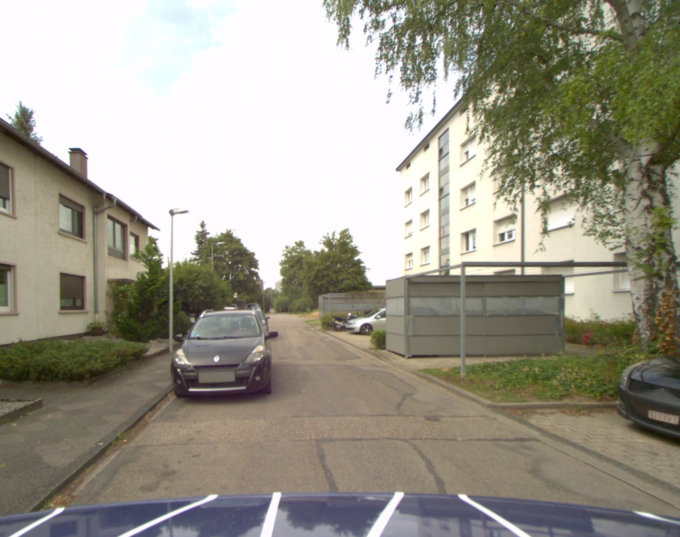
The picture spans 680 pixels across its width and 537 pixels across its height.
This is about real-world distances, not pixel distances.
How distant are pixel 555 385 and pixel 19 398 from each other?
9.06m

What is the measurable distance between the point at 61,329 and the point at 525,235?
20.0 metres

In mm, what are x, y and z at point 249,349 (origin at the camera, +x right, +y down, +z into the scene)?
(-1546, 1363, 5847)

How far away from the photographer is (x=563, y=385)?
647 cm

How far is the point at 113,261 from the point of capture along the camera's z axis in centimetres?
1442

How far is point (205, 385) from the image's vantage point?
5058mm

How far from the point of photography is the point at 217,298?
984 inches

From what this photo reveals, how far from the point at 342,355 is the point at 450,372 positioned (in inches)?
162

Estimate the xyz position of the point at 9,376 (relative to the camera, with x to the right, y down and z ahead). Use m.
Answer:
(-5.71, 1.82, 5.21)

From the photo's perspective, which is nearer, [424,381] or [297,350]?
[424,381]

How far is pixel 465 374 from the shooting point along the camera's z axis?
8.09 m

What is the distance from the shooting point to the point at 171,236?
36.0 feet

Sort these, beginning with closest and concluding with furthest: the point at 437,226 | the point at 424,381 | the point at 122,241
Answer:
the point at 424,381 < the point at 122,241 < the point at 437,226

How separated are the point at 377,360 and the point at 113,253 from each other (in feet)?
40.3

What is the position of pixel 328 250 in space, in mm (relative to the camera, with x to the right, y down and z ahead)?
(-1195, -1367, 30237)

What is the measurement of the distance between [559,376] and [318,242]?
2582cm

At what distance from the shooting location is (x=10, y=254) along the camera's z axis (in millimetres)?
8837

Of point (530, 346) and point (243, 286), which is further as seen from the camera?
point (243, 286)

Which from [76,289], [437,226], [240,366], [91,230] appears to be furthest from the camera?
[437,226]

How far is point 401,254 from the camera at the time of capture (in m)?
34.8

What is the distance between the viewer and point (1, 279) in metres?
8.78

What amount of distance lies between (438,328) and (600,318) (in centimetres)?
796

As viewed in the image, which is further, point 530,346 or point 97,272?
point 97,272
